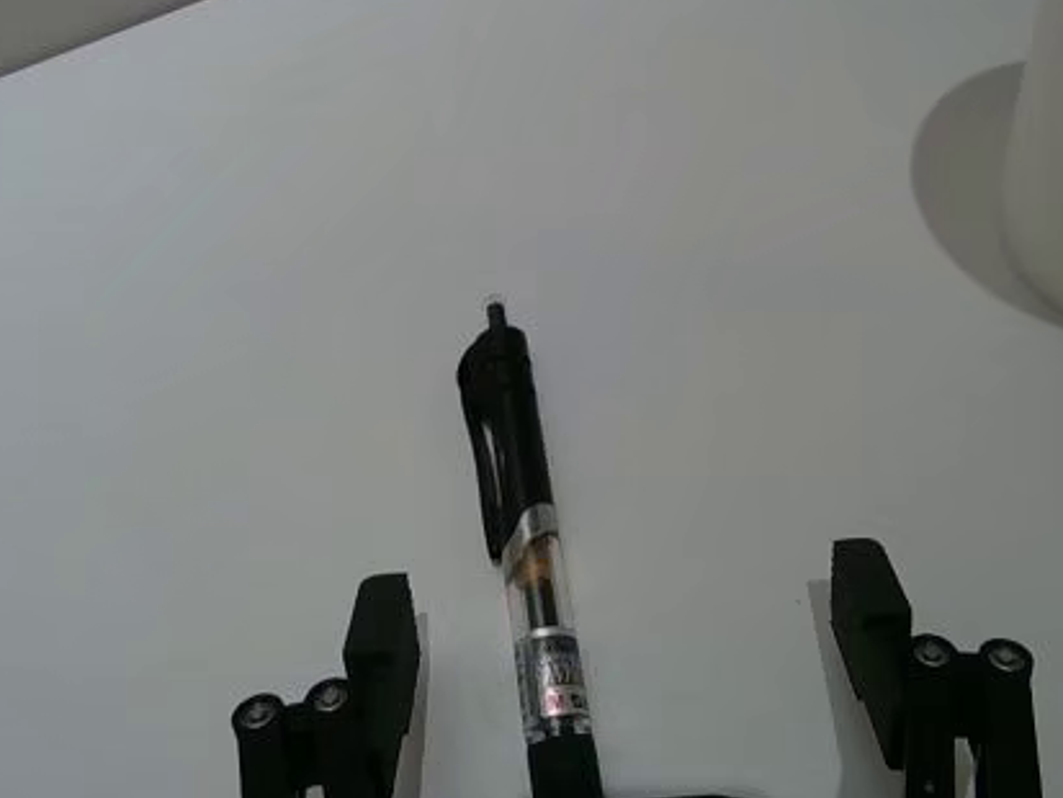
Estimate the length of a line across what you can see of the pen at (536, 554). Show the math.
Actual span ≈ 1.3 cm
Opposite edges: (494, 562), (560, 551)
Span in pixels = sqrt((560 - 494)^2 + (562 - 551)^2) = 67 px
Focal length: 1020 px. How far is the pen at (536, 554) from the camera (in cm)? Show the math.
Depth = focal length * actual span / span in pixels = 1020 * 1.3 / 67 = 19.8 cm
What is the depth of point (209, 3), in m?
0.32
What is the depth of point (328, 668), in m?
0.20
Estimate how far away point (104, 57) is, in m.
0.30
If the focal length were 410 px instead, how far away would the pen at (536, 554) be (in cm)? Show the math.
Depth = focal length * actual span / span in pixels = 410 * 1.3 / 67 = 8.0 cm
